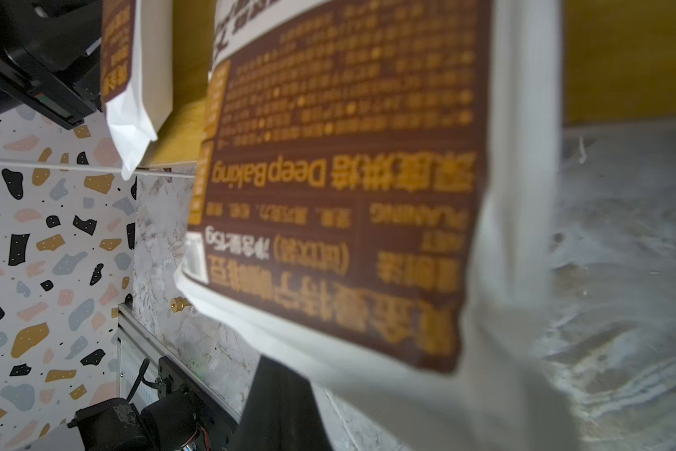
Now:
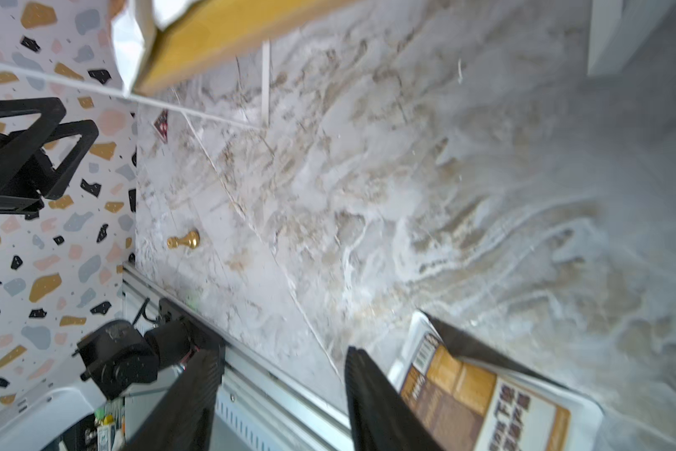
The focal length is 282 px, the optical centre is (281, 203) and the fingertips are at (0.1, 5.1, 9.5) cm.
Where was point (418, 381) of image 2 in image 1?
out of view
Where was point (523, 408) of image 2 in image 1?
out of view
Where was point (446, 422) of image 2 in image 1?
out of view
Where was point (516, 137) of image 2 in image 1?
out of view
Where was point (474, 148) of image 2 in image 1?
[609, 256]
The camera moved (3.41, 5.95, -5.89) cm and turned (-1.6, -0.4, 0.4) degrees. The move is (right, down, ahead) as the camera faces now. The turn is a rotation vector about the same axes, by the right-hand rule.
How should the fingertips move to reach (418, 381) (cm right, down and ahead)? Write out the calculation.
Same point in image 1: out of view, so can't triangulate
Estimated depth ≈ 21.4 cm
Right of the camera ≈ 10.4 cm
Down from the camera ≈ 12.7 cm
Offset = (right, down, depth) - fingertips = (10.4, 12.7, 21.4) - (0.1, 5.1, 9.5) = (10.3, 7.6, 11.9) cm
Is that point where the fingertips would close? no
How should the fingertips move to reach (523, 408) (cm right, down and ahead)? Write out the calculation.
Same point in image 1: out of view, so can't triangulate
Estimated depth ≈ 18.3 cm
Right of the camera ≈ 15.8 cm
Down from the camera ≈ 12.5 cm
Offset = (right, down, depth) - fingertips = (15.8, 12.5, 18.3) - (0.1, 5.1, 9.5) = (15.7, 7.4, 8.8) cm
Is that point where the fingertips would close? no
